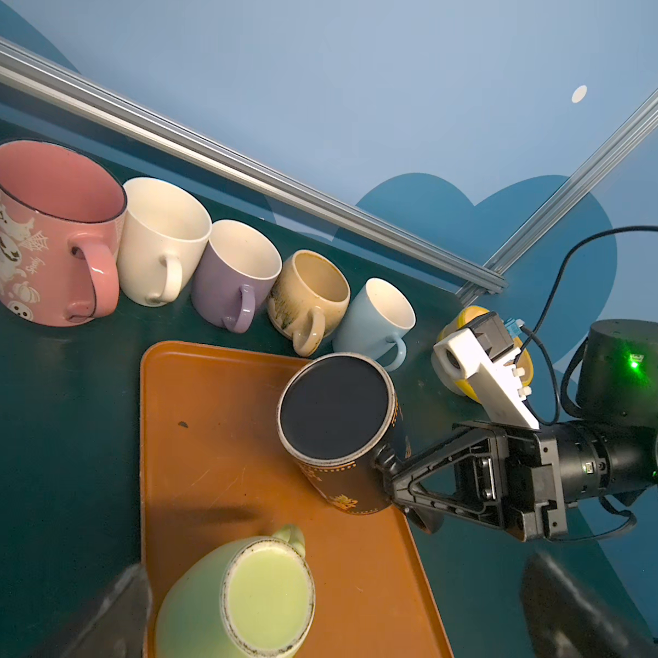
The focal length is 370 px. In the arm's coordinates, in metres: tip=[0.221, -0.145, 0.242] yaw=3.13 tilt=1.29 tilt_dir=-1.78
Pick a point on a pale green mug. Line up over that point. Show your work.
Pale green mug: pixel (236, 597)
Going straight down, the gripper lands: below the image
Gap right in the image ≈ 0.022 m
Gap up in the image ≈ 0.019 m
Image right, in the arm's axes = (cos(yaw), sin(yaw)) = (cos(3.13), sin(3.13)) = (-1.000, 0.012)
Image up, in the arm's axes = (-sin(yaw), cos(yaw)) = (-0.012, -1.000)
Move = gap right × image right + gap up × image up = 0.022 × (-1.000, 0.012) + 0.019 × (-0.012, -1.000) = (-0.022, -0.019) m
New position = tip + move = (0.221, -0.145) + (-0.022, -0.019) = (0.199, -0.164) m
Length of the move = √((-0.022)² + (-0.019)²) = 0.029 m
Lined up to begin with (within 0.02 m)? 0.029 ≥ 0.02, so no
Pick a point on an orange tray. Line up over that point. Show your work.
Orange tray: pixel (213, 455)
Going straight down, the gripper lands: below the image
Gap right in the image ≈ 0.017 m
Gap up in the image ≈ 0.142 m
Image right, in the arm's axes = (cos(yaw), sin(yaw)) = (cos(3.13), sin(3.13)) = (-1.000, 0.012)
Image up, in the arm's axes = (-sin(yaw), cos(yaw)) = (-0.012, -1.000)
Move = gap right × image right + gap up × image up = 0.017 × (-1.000, 0.012) + 0.142 × (-0.012, -1.000) = (-0.019, -0.142) m
New position = tip + move = (0.221, -0.145) + (-0.019, -0.142) = (0.202, -0.287) m
Length of the move = √((-0.019)² + (-0.142)²) = 0.143 m
Lined up to begin with (within 0.02 m)? 0.143 ≥ 0.02, so no
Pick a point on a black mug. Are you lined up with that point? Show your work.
Black mug: pixel (339, 422)
Going straight down, the gripper lands: below the image
Gap right in the image ≈ 0.076 m
Gap up in the image ≈ 0.131 m
Image right, in the arm's axes = (cos(yaw), sin(yaw)) = (cos(3.13), sin(3.13)) = (-1.000, 0.012)
Image up, in the arm's axes = (-sin(yaw), cos(yaw)) = (-0.012, -1.000)
Move = gap right × image right + gap up × image up = 0.076 × (-1.000, 0.012) + 0.131 × (-0.012, -1.000) = (-0.078, -0.130) m
New position = tip + move = (0.221, -0.145) + (-0.078, -0.130) = (0.143, -0.275) m
Length of the move = √((-0.078)² + (-0.130)²) = 0.152 m
Lined up (within 0.02 m)? 0.152 ≥ 0.02, so no
